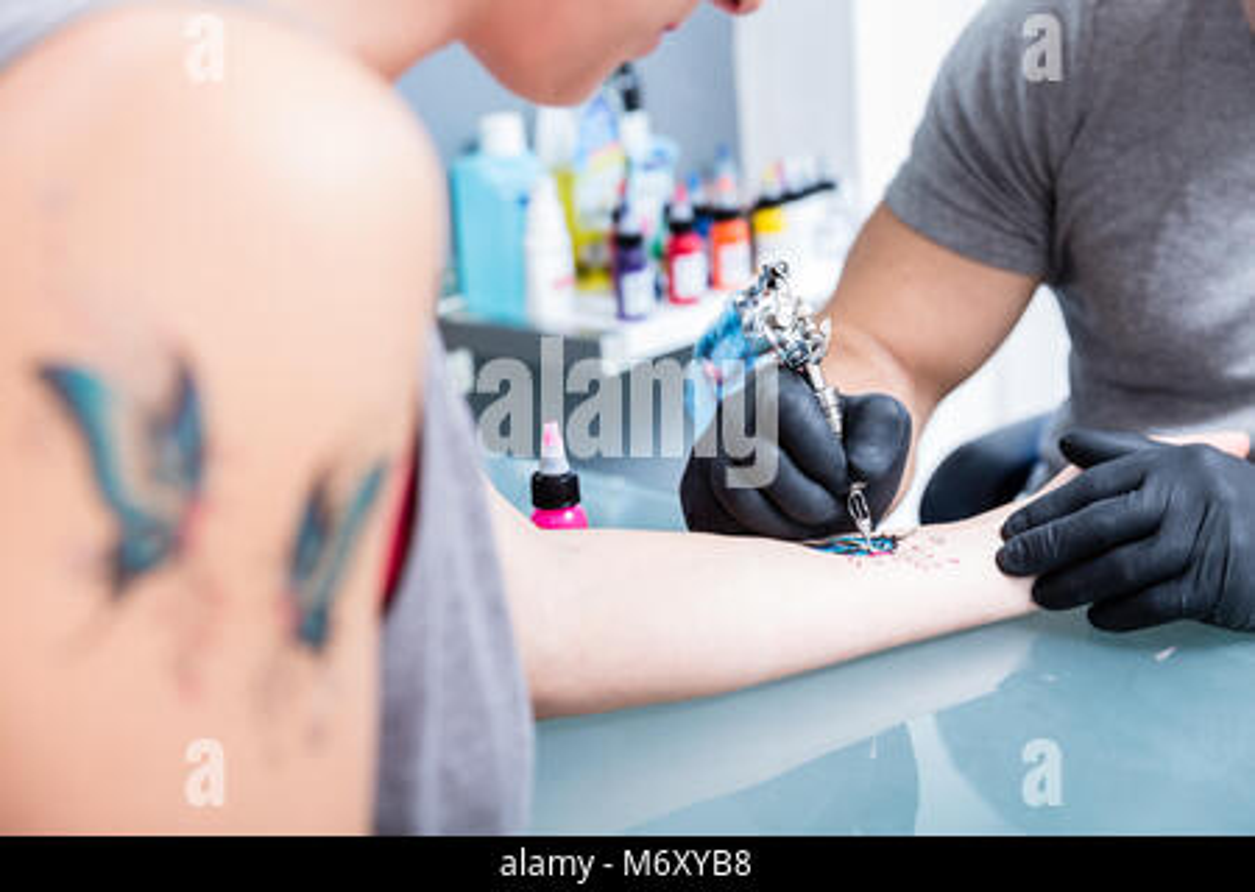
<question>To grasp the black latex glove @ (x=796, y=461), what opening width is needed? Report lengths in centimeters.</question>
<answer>8.8 cm.</answer>
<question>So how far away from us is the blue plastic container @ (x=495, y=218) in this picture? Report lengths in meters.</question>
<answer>1.786 m.</answer>
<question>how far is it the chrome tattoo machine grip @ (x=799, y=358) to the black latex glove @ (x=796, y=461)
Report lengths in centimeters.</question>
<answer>6.1 cm.</answer>
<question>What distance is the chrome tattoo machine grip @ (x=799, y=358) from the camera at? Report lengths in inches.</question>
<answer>40.8 in.</answer>
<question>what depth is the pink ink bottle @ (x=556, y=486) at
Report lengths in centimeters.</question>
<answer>106.8 cm.</answer>
